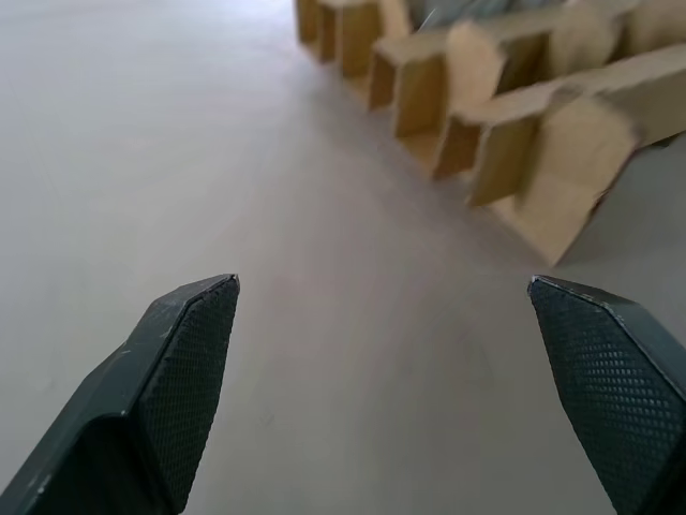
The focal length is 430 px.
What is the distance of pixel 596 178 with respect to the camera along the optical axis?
0.110m

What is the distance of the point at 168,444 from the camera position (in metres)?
0.064

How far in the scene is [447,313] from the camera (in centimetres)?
11.6

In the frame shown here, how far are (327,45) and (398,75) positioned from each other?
62 millimetres

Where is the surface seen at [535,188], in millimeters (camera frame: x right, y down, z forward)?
(59, -22, 128)

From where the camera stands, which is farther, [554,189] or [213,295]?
[554,189]

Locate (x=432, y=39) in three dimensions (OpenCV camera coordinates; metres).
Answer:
(0.032, -0.079, 0.149)

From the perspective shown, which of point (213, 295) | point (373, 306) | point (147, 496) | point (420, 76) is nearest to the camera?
point (147, 496)

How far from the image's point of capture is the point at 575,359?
0.081m

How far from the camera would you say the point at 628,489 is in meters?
0.065

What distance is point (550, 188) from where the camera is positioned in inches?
4.86

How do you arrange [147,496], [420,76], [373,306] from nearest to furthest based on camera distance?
[147,496], [373,306], [420,76]

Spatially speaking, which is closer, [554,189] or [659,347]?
[659,347]

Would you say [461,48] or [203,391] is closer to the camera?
[203,391]

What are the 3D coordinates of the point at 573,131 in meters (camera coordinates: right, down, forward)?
(0.062, -0.034, 0.111)

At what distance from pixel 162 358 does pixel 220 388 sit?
0.100 ft

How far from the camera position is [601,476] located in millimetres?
72

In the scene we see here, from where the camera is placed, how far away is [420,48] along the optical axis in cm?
14.5

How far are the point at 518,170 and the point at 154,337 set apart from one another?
0.369ft

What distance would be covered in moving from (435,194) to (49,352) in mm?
125

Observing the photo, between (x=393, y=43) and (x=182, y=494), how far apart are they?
148 mm

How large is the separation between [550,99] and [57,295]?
149mm

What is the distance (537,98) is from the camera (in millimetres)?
121
